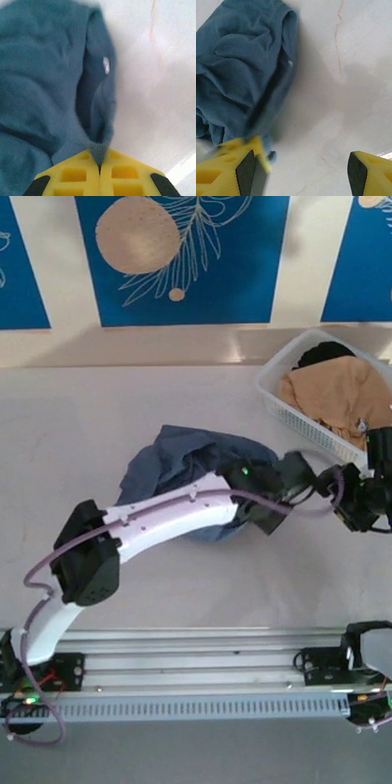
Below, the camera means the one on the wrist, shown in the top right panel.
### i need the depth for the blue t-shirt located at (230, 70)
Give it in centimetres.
30 centimetres

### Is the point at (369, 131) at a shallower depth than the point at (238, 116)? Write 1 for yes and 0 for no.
1

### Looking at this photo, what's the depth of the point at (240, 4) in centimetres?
31 centimetres

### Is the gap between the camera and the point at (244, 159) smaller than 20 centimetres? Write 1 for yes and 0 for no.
1

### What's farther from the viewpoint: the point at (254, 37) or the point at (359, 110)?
the point at (254, 37)

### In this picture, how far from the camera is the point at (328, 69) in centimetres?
26 centimetres

